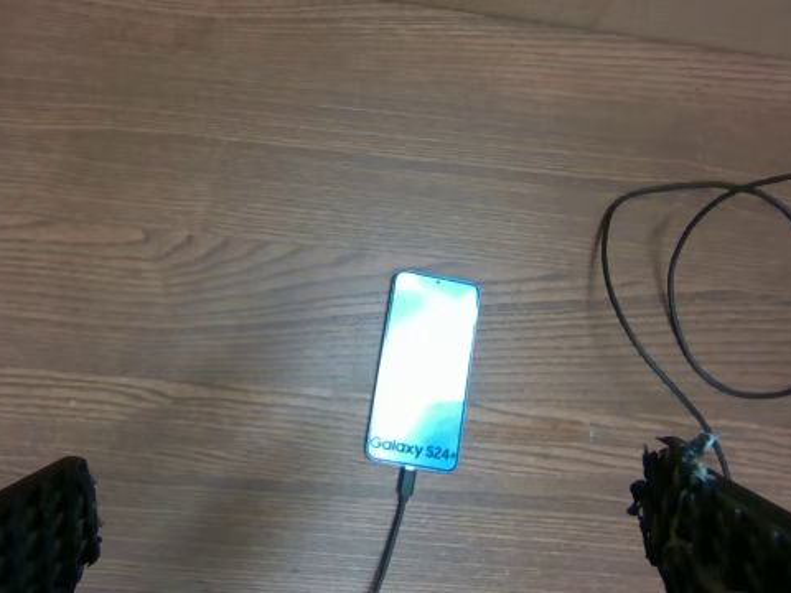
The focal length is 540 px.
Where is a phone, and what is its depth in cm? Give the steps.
Pixel: (422, 371)
Opposite edges: (409, 465), (439, 276)
Size in the image = √((439 - 409)² + (465 - 276)²) = 191 px
Real size ≈ 15.7 cm
Depth = focal length · real size / size in the image = 540 · 15.7 / 191 = 44.4 cm
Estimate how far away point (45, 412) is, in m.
0.412
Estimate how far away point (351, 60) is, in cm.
49.8
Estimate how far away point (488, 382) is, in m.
0.455
